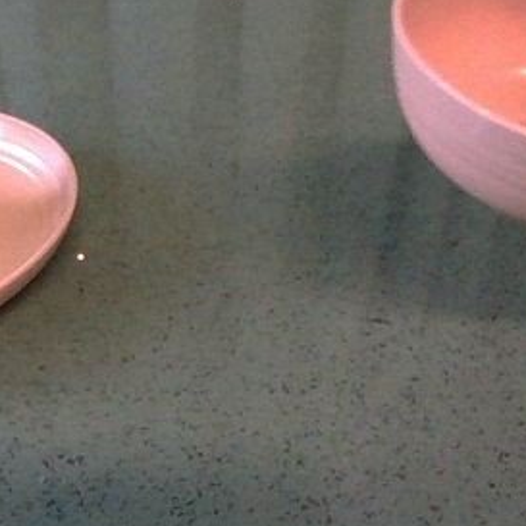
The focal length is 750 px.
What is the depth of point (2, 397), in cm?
29.1
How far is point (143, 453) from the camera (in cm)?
26.9
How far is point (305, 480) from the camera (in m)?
0.261
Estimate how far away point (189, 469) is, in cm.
26.5
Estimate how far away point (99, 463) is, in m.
0.267
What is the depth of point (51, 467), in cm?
26.5
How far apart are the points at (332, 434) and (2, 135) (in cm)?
23.7
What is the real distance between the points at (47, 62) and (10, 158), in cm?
16.3
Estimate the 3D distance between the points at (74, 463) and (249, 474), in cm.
6.2
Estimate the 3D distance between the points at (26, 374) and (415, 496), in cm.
15.2
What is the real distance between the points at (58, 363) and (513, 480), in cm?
17.4
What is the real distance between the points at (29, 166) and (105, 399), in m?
0.161
